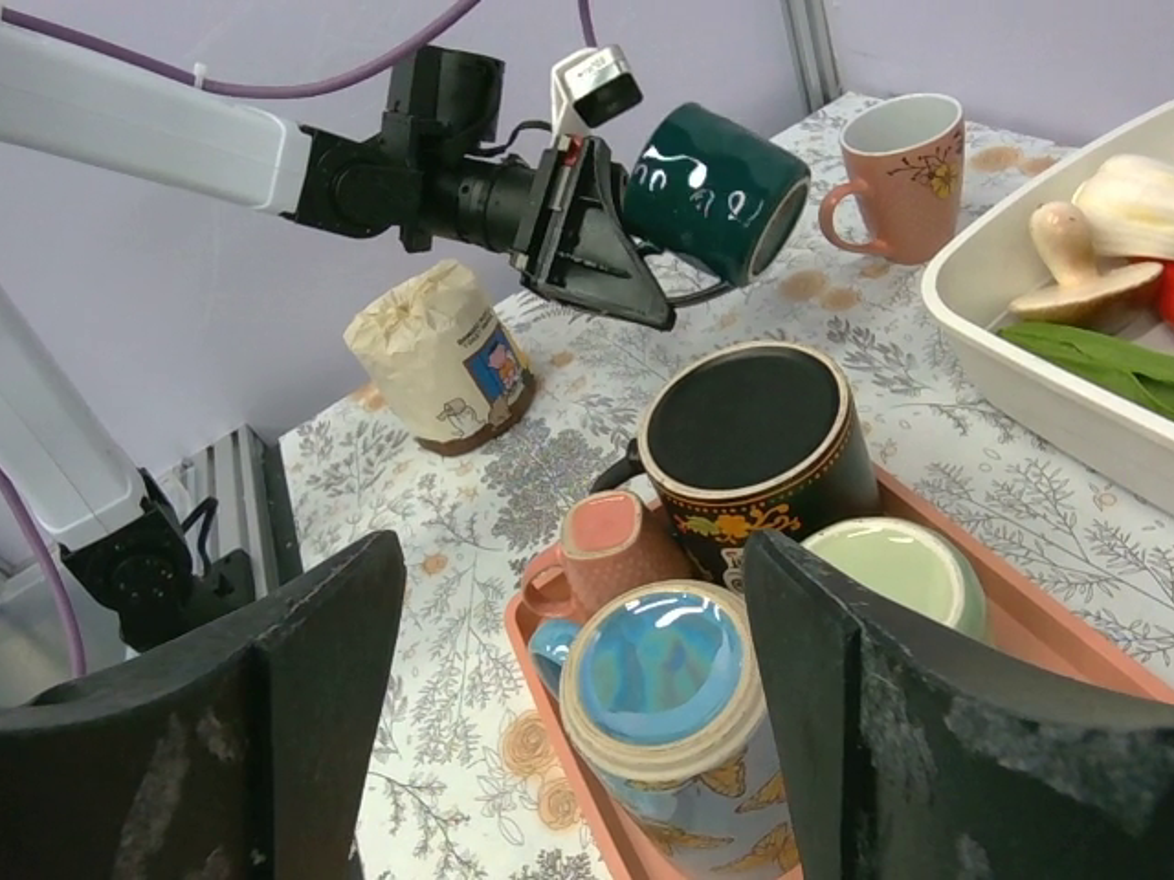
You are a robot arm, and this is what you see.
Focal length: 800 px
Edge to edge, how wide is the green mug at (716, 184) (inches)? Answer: 4.0 inches
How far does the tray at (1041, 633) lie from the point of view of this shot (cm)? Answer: 35.4 centimetres
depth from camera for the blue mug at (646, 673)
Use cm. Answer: 29.4 centimetres
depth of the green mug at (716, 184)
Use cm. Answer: 45.1 centimetres
